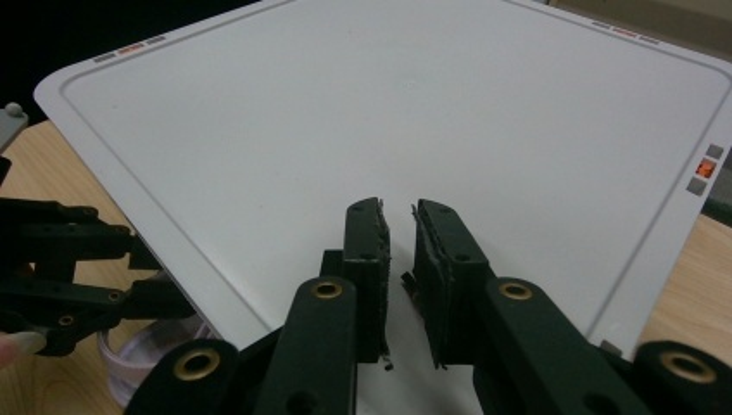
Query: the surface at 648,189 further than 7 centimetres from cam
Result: yes
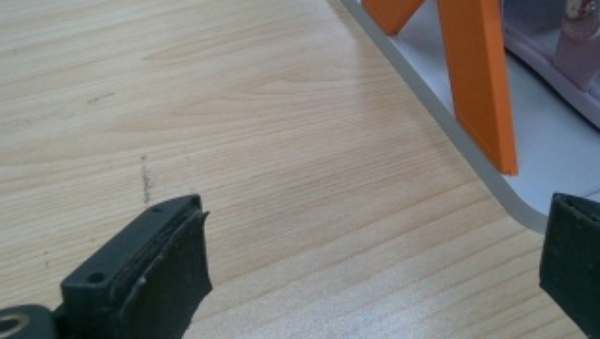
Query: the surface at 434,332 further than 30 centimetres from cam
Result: no
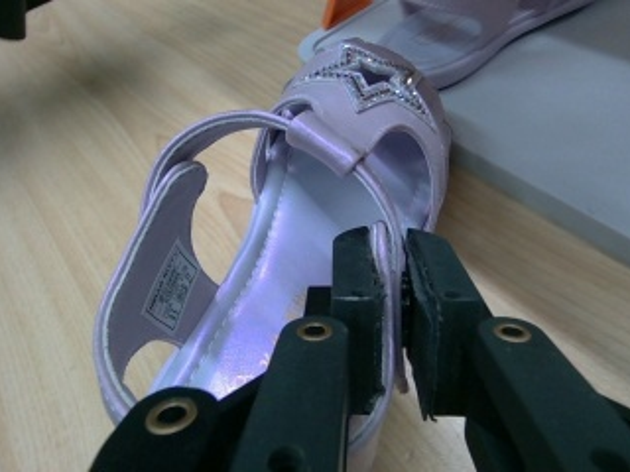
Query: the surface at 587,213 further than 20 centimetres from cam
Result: no
